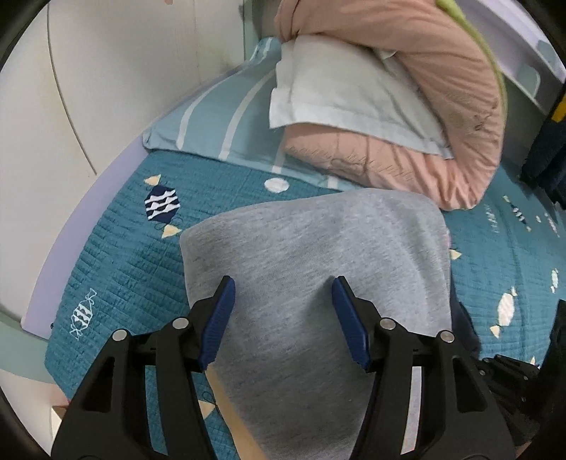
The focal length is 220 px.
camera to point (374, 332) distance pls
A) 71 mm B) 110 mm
A
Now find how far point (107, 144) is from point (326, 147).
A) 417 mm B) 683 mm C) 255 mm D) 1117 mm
A
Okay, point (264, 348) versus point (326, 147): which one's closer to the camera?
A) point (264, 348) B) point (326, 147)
A
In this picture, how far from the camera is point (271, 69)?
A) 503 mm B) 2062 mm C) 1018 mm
A
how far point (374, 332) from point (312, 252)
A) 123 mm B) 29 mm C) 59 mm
C
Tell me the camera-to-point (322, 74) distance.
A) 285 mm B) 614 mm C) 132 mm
A
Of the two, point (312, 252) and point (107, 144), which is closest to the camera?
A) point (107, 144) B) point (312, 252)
B
